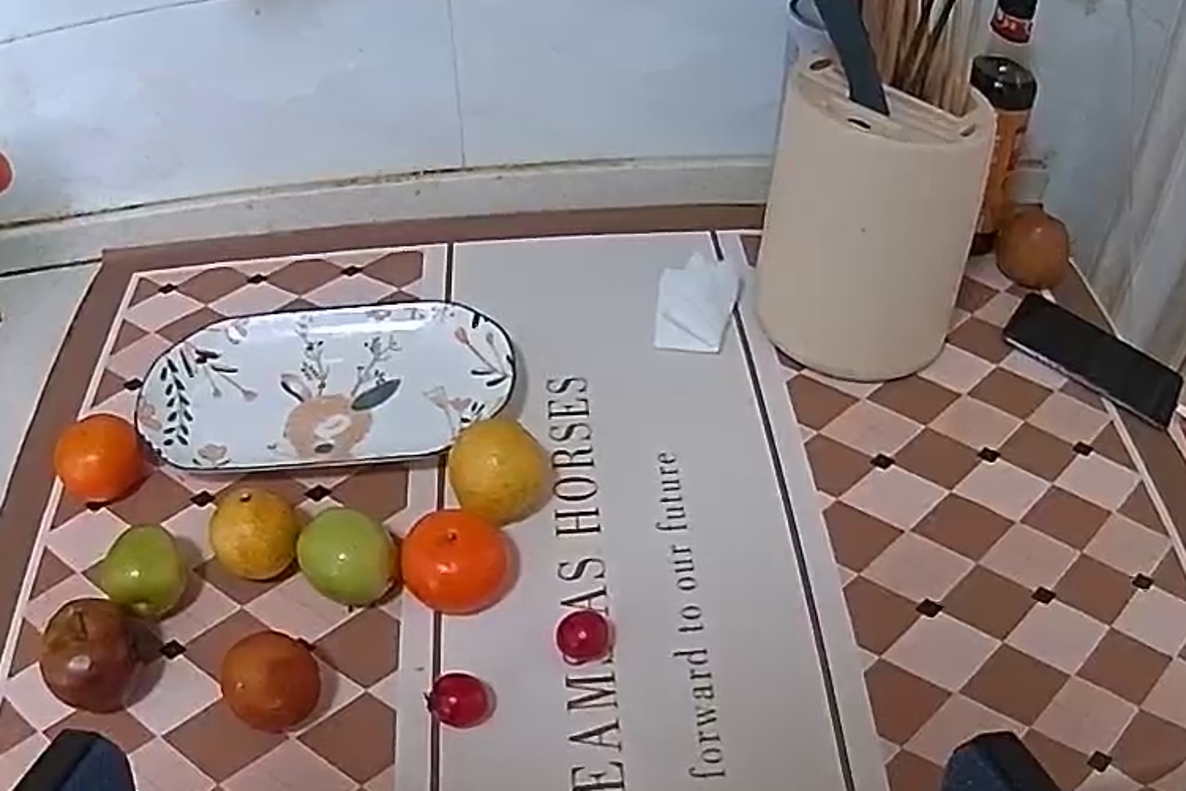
**Question:** If you guide a person facing the camera toward the checkered cloth at (1019, 588) by clock directions, with 12 straight ahead, is it closer to 3 o'clock or 9 o'clock?
**Answer:** 9 o'clock.

**Question:** Sweeping your eyes across from the left edge, would the checkered cloth at (1019, 588) be seen before or after the midpoint?
**Answer:** After.

**Question:** Suppose a toy car drives from the cream utensil holder at (870, 196) straight to the photo's right side. Does it have to cross the middle of the photo?
**Answer:** No.

